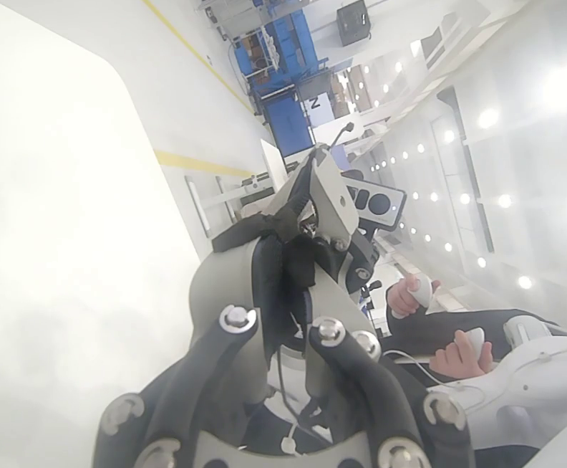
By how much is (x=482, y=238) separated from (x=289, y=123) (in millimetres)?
4094

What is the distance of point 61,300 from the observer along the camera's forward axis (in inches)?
15.05

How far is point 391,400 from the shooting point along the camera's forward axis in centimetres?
7.0

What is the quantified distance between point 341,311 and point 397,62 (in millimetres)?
7360

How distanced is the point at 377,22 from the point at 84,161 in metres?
5.51

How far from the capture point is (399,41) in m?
4.94

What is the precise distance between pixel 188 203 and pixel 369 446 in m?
2.60

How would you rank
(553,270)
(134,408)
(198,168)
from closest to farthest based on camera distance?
(134,408) < (198,168) < (553,270)

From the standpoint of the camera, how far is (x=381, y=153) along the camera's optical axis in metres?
6.84

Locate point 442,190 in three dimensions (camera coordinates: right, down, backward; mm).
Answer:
(3258, -858, -6481)

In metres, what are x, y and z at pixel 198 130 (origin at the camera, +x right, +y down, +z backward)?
(-0.814, -0.995, -3.162)

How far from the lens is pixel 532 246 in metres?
4.75

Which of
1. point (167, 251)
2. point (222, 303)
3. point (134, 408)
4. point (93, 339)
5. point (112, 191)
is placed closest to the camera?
point (134, 408)

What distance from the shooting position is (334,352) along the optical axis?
0.09 m

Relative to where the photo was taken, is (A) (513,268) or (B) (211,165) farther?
(A) (513,268)

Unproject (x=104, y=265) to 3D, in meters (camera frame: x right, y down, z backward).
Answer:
(-0.259, 0.047, -0.468)

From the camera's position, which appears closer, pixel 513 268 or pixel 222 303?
pixel 222 303

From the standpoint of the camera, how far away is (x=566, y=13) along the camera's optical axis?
12.331 feet

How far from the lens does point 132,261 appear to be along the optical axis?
1.744 ft

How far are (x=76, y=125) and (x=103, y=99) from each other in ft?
0.39

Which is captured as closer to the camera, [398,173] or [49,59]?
[49,59]

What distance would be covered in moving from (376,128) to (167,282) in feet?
22.20

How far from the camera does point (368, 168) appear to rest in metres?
6.91
